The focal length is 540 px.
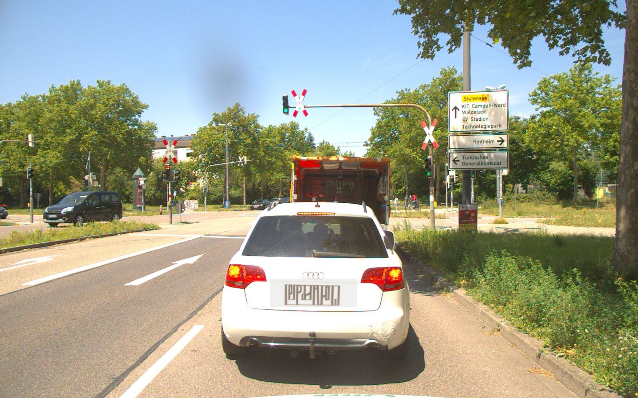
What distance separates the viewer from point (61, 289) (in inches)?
342

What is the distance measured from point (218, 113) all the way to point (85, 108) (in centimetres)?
1891

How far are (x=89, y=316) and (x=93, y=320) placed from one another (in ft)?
0.53

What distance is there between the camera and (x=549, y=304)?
5.64m

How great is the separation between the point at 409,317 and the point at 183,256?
10205mm

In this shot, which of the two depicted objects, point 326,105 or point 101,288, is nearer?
point 101,288

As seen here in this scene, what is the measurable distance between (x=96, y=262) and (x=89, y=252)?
8.90ft

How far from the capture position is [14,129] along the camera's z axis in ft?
235

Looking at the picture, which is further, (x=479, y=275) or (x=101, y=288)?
(x=101, y=288)

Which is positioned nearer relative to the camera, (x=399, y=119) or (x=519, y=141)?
(x=519, y=141)

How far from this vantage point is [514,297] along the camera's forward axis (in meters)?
6.48

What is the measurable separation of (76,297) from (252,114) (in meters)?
71.4

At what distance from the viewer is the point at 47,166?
6890 cm

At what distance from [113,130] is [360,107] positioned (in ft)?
164

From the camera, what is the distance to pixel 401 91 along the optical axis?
69.8 metres

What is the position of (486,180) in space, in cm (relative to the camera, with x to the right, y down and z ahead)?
(1898, -165, 6252)

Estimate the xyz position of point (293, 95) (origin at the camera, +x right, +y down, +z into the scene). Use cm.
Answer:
(-149, -463, 2576)

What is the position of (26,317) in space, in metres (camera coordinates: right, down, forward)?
(-3.70, 1.45, 6.67)

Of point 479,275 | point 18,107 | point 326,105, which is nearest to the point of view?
point 479,275

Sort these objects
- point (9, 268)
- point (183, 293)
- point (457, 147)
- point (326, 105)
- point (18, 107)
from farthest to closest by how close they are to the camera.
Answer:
point (18, 107) > point (326, 105) > point (457, 147) > point (9, 268) > point (183, 293)

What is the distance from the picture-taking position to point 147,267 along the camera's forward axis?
11.5 meters

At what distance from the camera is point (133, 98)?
7071 cm

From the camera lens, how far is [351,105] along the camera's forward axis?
2495 cm
